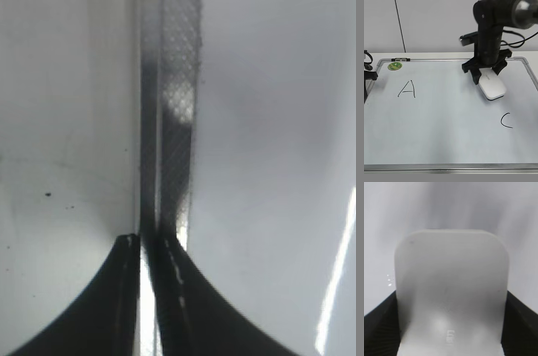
Prompt: How far should I advance the hand so its fingertips are level with the frame rail at pixel (175,111), in centimetres?
Response: 0.9

Prompt: Align with the frame rail at pixel (175,111): left or right?
Response: right

Prompt: Vertical misalignment, gripper frame, to the frame rail at pixel (175,111): how much and which way, in centimetres? Use signs: + is up.
Response: 4.8

